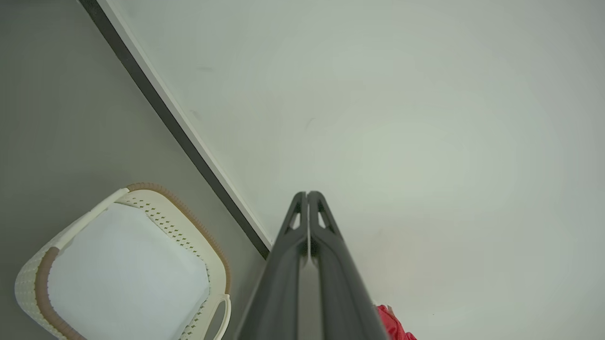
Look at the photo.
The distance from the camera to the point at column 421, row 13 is 0.43 m.
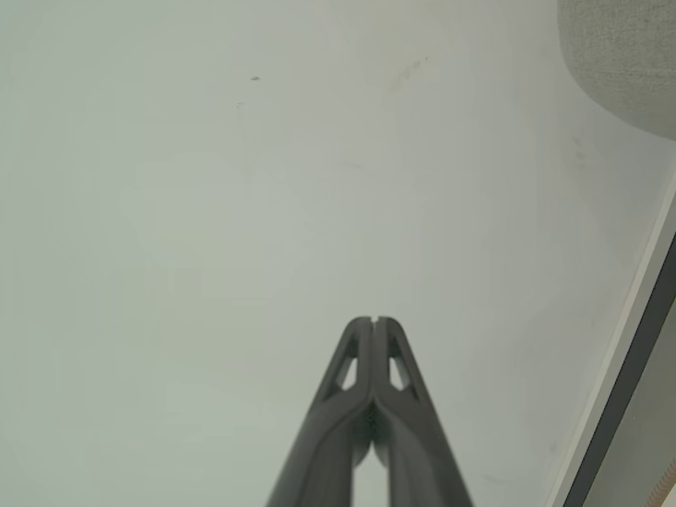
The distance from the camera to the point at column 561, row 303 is 0.60 m.
